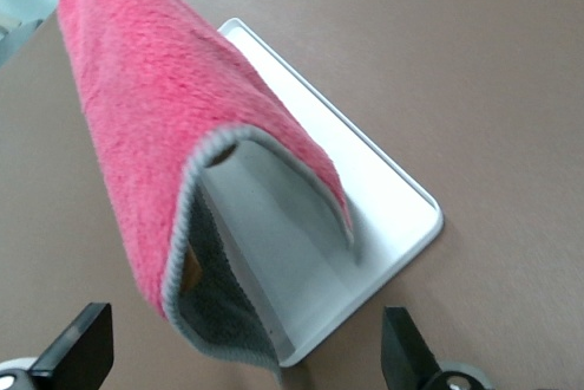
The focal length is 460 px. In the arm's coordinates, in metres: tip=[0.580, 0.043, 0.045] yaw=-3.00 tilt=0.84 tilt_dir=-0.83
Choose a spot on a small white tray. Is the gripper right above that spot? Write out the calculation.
Small white tray: pixel (301, 277)
Going straight down, the gripper lands at: (248, 314)
Gap right in the picture ~ -0.007 m (as if seen from straight overhead; perspective puts the point's pixel right of the landing spot)
Gap up in the picture ~ 0.026 m
Picture right, in the arm's axes = (cos(yaw), sin(yaw)) = (cos(-3.00), sin(-3.00)) = (-0.990, -0.141)
Picture up, in the arm's axes = (-sin(yaw), cos(yaw)) = (0.141, -0.990)
Move = gap right * picture right + gap up * picture up = -0.007 * (-0.990, -0.141) + 0.026 * (0.141, -0.990) = (0.011, -0.025) m
Target = tip + move = (0.580, 0.043) + (0.011, -0.025) = (0.591, 0.018) m
Length of the move = sqrt(0.011**2 + (-0.025)**2) = 0.027 m
Lined up (within 0.02 m)? 0.027 >= 0.02, so no
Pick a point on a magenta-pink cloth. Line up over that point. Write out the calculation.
Magenta-pink cloth: pixel (164, 85)
Going straight down, the gripper lands at: (248, 314)
Gap right in the picture ~ 0.028 m (as if seen from straight overhead; perspective puts the point's pixel left of the landing spot)
Gap up in the picture ~ 0.039 m
Picture right, in the arm's axes = (cos(yaw), sin(yaw)) = (cos(-3.00), sin(-3.00)) = (-0.990, -0.141)
Picture up, in the arm's axes = (-sin(yaw), cos(yaw)) = (0.141, -0.990)
Move = gap right * picture right + gap up * picture up = 0.028 * (-0.990, -0.141) + 0.039 * (0.141, -0.990) = (-0.022, -0.043) m
Target = tip + move = (0.580, 0.043) + (-0.022, -0.043) = (0.558, 0.000) m
Length of the move = sqrt((-0.022)**2 + (-0.043)**2) = 0.048 m
Already lined up (within 0.02 m)? 0.048 >= 0.02, so no
